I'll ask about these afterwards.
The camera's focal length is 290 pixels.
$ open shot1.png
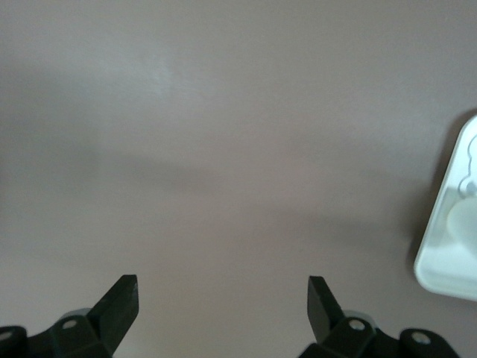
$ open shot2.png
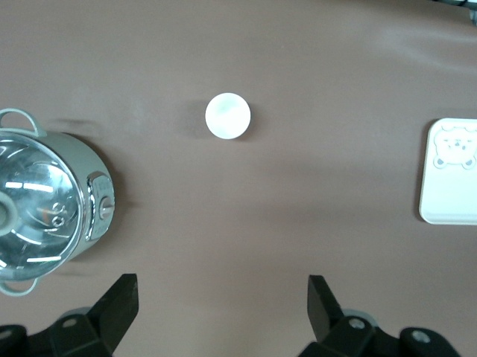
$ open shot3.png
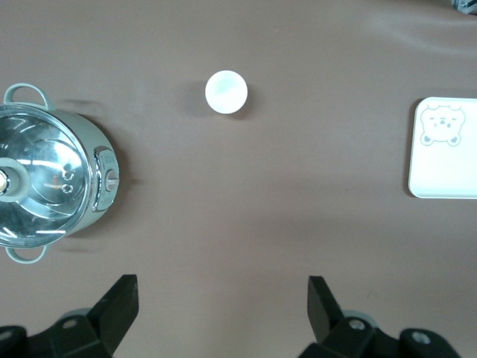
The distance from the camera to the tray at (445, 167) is 64cm.
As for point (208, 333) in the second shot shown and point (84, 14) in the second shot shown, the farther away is point (208, 333) in the second shot shown.
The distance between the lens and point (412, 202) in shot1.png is 34cm.
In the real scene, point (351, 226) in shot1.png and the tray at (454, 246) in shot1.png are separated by 12cm, point to point.
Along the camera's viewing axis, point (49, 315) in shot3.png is 64cm out.
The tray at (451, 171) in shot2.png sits 60cm from the camera.
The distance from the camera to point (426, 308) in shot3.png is 69cm.
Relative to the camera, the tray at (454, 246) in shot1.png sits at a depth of 34cm.
